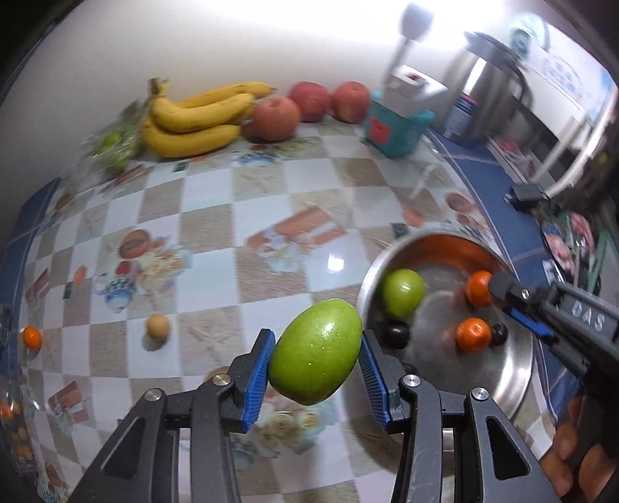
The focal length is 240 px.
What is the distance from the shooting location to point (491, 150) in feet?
1.450

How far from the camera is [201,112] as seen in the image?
0.249m

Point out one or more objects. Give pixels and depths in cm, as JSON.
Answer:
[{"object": "checkered tablecloth", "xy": [217, 216], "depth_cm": 25.0}, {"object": "green fruit", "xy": [402, 291], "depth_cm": 19.3}, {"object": "green mango", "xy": [315, 351], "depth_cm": 9.2}]

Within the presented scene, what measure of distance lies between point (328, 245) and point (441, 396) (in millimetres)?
193

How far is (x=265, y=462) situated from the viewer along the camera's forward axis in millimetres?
155

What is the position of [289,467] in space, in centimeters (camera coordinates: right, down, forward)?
(-2.0, 16.9, 15.4)

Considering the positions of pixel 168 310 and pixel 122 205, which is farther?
pixel 122 205

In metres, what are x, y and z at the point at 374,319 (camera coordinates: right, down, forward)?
(0.054, 0.041, 0.203)

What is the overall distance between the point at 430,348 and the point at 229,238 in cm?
23.7

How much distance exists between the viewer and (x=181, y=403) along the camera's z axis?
6.5 cm

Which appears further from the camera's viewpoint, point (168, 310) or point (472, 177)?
point (472, 177)

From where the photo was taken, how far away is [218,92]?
26.7 centimetres

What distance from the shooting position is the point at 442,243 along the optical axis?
23.6cm

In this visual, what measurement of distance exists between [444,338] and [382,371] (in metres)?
0.178

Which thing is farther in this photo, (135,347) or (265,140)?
(265,140)

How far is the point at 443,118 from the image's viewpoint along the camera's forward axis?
14.31 inches

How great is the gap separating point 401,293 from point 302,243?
111 mm

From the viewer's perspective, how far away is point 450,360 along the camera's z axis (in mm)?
205
